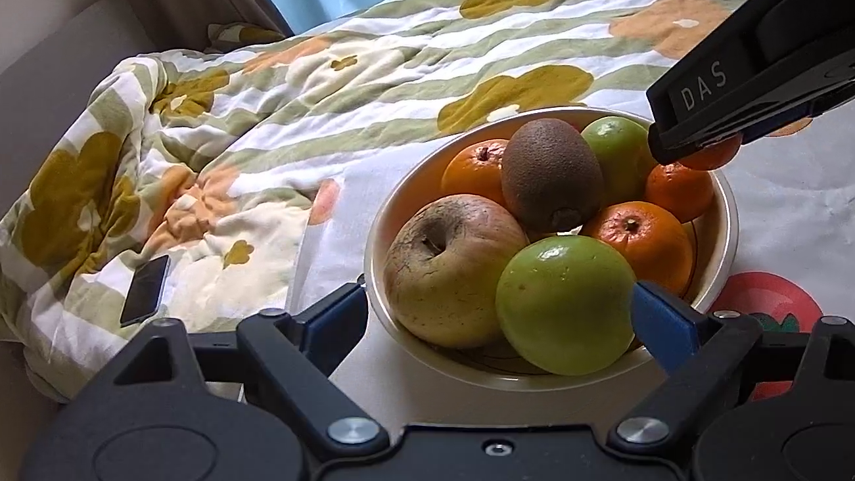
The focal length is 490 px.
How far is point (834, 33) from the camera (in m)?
0.092
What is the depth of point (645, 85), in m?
0.704
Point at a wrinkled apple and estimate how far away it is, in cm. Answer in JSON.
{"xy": [448, 269], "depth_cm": 20.0}
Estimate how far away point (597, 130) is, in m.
0.267
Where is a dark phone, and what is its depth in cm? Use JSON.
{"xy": [144, 291], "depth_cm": 60.2}
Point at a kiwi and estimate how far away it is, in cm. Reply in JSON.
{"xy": [551, 176], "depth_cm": 22.6}
